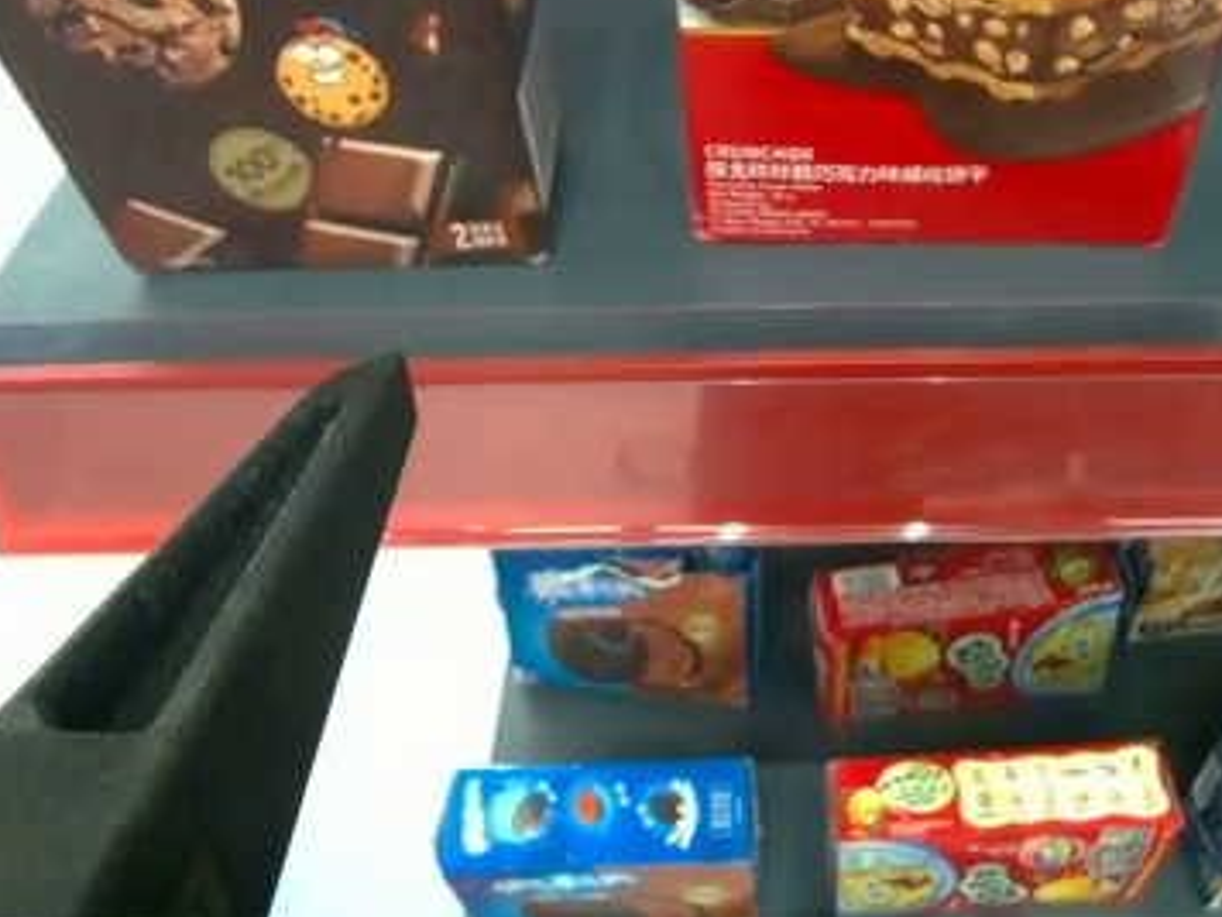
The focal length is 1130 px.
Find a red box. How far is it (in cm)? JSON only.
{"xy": [959, 626], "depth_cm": 52.1}
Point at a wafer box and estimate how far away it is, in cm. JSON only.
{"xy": [959, 1], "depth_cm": 17.8}
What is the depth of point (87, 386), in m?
0.21
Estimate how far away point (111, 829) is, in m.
0.07
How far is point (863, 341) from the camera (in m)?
0.21
